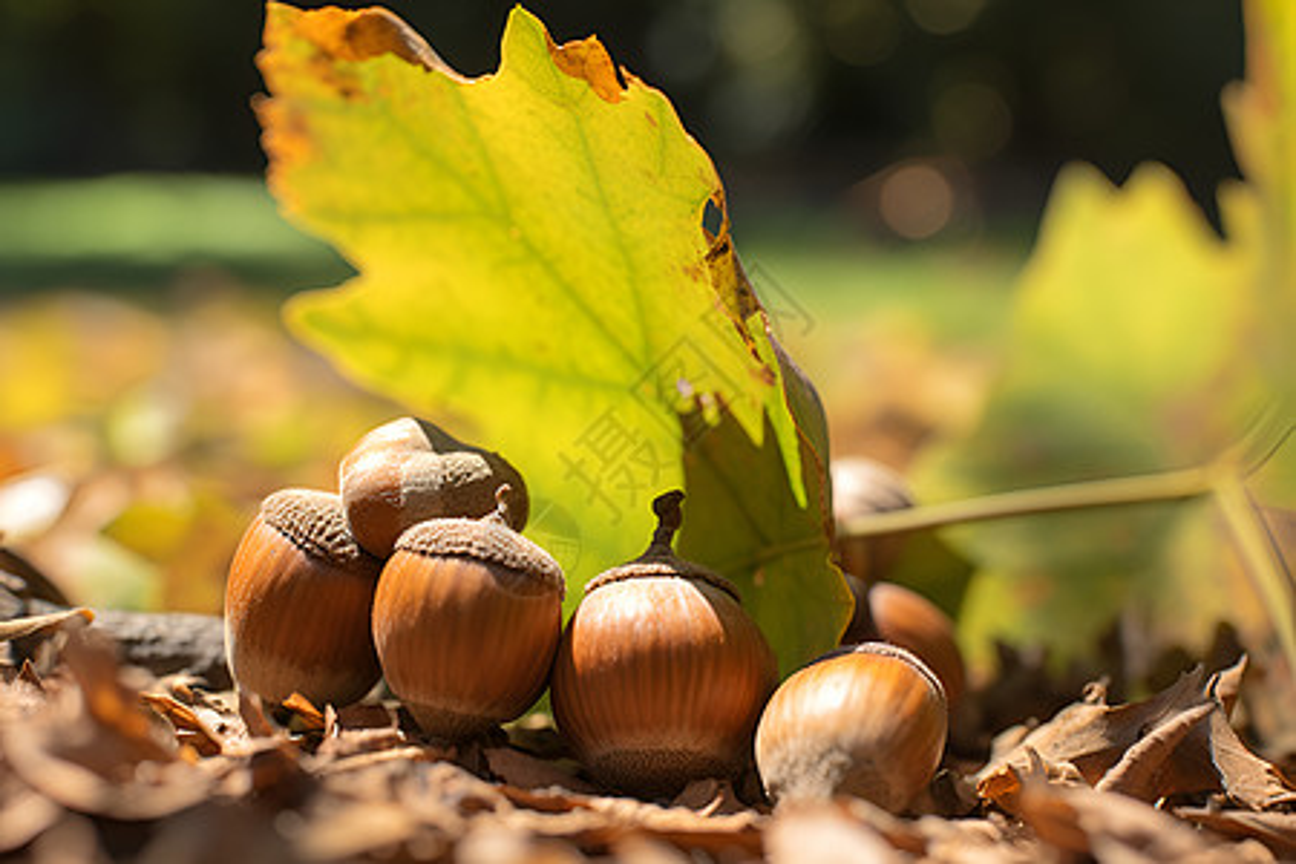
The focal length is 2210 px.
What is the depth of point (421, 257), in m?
0.26
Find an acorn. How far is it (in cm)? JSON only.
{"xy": [660, 672], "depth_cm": 21.7}
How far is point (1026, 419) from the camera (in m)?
0.35
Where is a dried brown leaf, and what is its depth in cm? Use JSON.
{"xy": [1153, 756], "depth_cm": 22.3}
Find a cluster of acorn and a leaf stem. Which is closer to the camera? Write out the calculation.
Cluster of acorn: at (508, 637), depth ≈ 21.7 cm
Leaf stem: at (1038, 502), depth ≈ 28.5 cm
Depths: 21.7 < 28.5
Closer: cluster of acorn
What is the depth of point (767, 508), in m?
0.25
